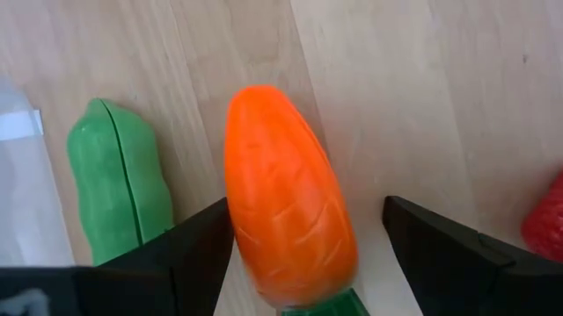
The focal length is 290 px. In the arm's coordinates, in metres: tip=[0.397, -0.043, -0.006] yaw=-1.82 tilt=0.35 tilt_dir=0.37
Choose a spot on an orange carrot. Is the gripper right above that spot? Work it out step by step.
Orange carrot: at (286, 202)
Where the gripper would land: (310, 207)
Offset right in the image: about -0.003 m
Offset up in the image: about 0.008 m
Image right, in the arm's axes = (cos(yaw), sin(yaw)) = (cos(-1.82), sin(-1.82)) = (-0.247, -0.969)
Image up, in the arm's axes = (-sin(yaw), cos(yaw)) = (0.969, -0.247)
Move = offset right * image right + offset up * image up = -0.003 * (-0.247, -0.969) + 0.008 * (0.969, -0.247) = (0.008, 0.001) m
New position = tip + move = (0.397, -0.043) + (0.008, 0.001) = (0.405, -0.042) m
Length of the move = sqrt(0.008^2 + 0.001^2) = 0.008 m
Lined up (within 0.02 m)? 0.008 < 0.02, so yes
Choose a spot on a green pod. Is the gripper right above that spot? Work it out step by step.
Green pod: at (119, 179)
Where the gripper would land: (310, 207)
Offset right in the image: about -0.062 m
Offset up in the image: about 0.013 m
Image right, in the arm's axes = (cos(yaw), sin(yaw)) = (cos(-1.82), sin(-1.82)) = (-0.247, -0.969)
Image up, in the arm's axes = (-sin(yaw), cos(yaw)) = (0.969, -0.247)
Move = offset right * image right + offset up * image up = -0.062 * (-0.247, -0.969) + 0.013 * (0.969, -0.247) = (0.028, 0.057) m
New position = tip + move = (0.397, -0.043) + (0.028, 0.057) = (0.425, 0.014) m
Length of the move = sqrt(0.028^2 + 0.057^2) = 0.064 m
Lined up (within 0.02 m)? 0.064 >= 0.02, so no
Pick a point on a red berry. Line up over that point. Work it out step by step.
Red berry: at (545, 220)
Where the gripper would land: (310, 207)
Offset right in the image: about 0.074 m
Offset up in the image: about 0.000 m
Image right, in the arm's axes = (cos(yaw), sin(yaw)) = (cos(-1.82), sin(-1.82)) = (-0.247, -0.969)
Image up, in the arm's axes = (-sin(yaw), cos(yaw)) = (0.969, -0.247)
Move = offset right * image right + offset up * image up = 0.074 * (-0.247, -0.969) + 0.000 * (0.969, -0.247) = (-0.018, -0.072) m
New position = tip + move = (0.397, -0.043) + (-0.018, -0.072) = (0.379, -0.115) m
Length of the move = sqrt((-0.018)^2 + (-0.072)^2) = 0.074 m
Lined up before moving (within 0.02 m)? 0.074 >= 0.02, so no
